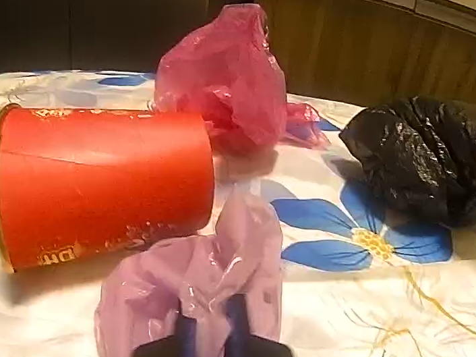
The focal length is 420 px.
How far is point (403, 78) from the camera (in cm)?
70.8
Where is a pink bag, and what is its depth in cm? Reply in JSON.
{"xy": [224, 73], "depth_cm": 22.5}
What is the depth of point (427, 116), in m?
0.20
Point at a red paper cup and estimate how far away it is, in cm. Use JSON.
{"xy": [81, 183], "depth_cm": 14.2}
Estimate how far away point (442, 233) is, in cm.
20.8
